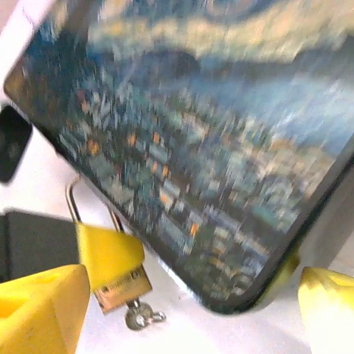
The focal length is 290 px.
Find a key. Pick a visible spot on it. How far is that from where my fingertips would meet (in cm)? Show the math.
Where the fingertips would meet: at (195, 280), depth ≈ 9.4 cm
Key: at (142, 316), depth ≈ 16.0 cm
Ahead = object depth − fingertip depth = 16.0 − 9.4 = 6.6 cm
Right of the fingertips ≈ -2.8 cm
Down from the fingertips ≈ 4.5 cm
Distance = √(ahead² + right² + down²) = √(6.6² + (-2.8)² + 4.5²) = 8.5 cm
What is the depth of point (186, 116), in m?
0.112
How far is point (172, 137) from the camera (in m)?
0.113
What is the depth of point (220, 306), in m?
0.095
